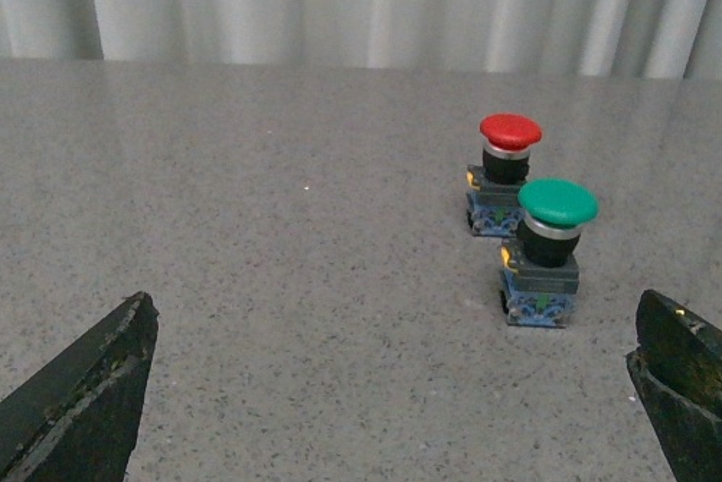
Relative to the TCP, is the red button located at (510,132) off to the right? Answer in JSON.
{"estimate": true}
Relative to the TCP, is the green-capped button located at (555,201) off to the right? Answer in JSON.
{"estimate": true}
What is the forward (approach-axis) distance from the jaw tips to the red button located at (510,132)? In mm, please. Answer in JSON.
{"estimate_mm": 241}
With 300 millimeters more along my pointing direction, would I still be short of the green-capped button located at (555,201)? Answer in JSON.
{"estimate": false}
